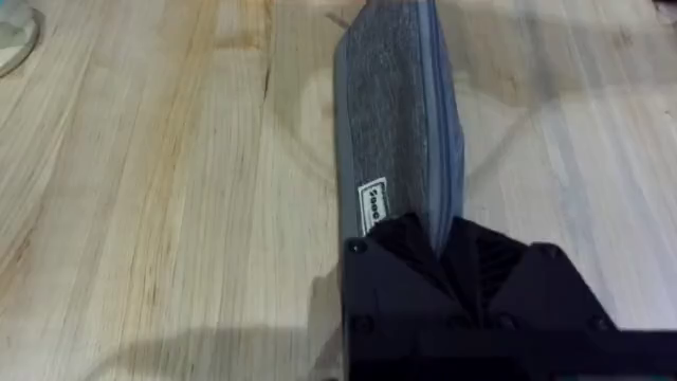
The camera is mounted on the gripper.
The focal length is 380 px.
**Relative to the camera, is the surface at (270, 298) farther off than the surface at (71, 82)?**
No.

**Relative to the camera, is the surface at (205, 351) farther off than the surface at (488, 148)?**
No.

